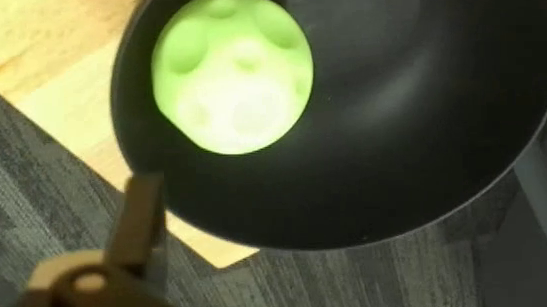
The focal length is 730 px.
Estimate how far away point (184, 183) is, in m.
0.304
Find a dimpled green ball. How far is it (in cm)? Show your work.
Pixel: (233, 72)
Endpoints: (174, 16), (292, 127)
Size in the image = sqrt((292 - 174)^2 + (127 - 16)^2) = 162 px
Real size: about 6.1 cm
Depth = focal length * real size / size in the image = 730 * 6.1 / 162 = 27.5 cm
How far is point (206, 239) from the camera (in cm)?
41.9
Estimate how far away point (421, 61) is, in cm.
33.5
